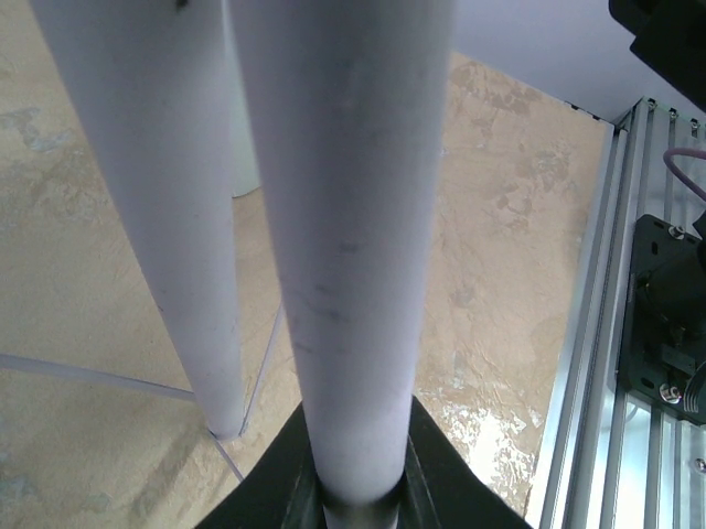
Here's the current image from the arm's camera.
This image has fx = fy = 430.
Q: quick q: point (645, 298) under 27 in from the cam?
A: yes
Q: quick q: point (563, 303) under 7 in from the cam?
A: no
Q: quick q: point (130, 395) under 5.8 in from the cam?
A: no
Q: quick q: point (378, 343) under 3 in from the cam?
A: yes
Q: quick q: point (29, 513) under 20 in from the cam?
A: yes
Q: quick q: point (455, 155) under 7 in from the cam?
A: no
